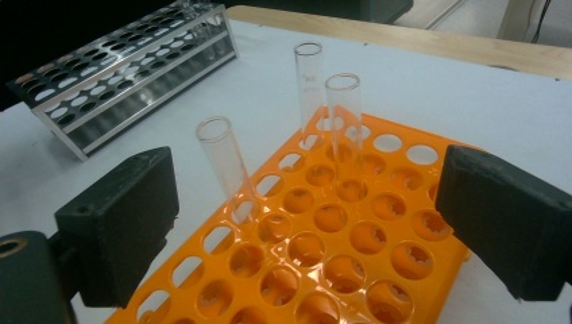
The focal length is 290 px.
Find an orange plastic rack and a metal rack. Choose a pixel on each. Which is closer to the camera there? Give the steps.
Orange plastic rack: at (332, 259), depth ≈ 14.4 cm
Metal rack: at (96, 89), depth ≈ 32.1 cm
Compare the depths: 14.4 < 32.1
Closer: orange plastic rack
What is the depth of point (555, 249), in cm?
6.1
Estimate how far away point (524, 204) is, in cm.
6.5
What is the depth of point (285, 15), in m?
0.560
